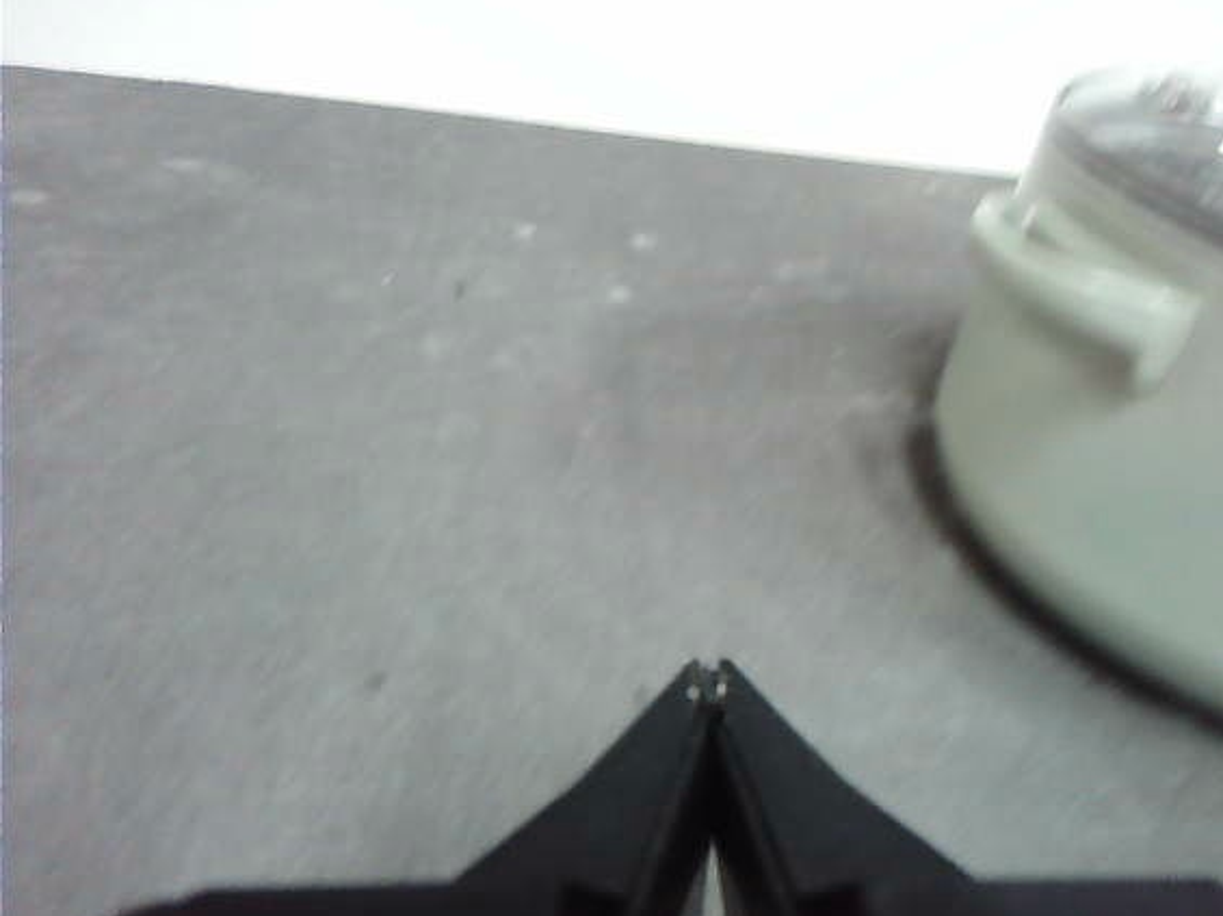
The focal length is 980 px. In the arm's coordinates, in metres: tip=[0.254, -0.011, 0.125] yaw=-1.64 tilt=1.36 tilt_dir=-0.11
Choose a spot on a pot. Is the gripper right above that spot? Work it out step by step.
Pot: pixel (1180, 473)
Spot straight below the gripper: below the image
Error right in the image ≈ 0.132 m
Error up in the image ≈ 0.127 m
Image right, in the arm's axes = (cos(yaw), sin(yaw)) = (cos(-1.64), sin(-1.64)) = (-0.069, -0.998)
Image up, in the arm's axes = (-sin(yaw), cos(yaw)) = (0.998, -0.069)
Move = error right × image right + error up × image up = 0.132 × (-0.069, -0.998) + 0.127 × (0.998, -0.069) = (0.118, -0.140) m
Goal = tip + move = (0.254, -0.011) + (0.118, -0.140) = (0.372, -0.151) m
Distance to move = √(0.118² + (-0.140)²) = 0.183 m
Lined up (within 0.02 m)? 0.183 ≥ 0.02, so no
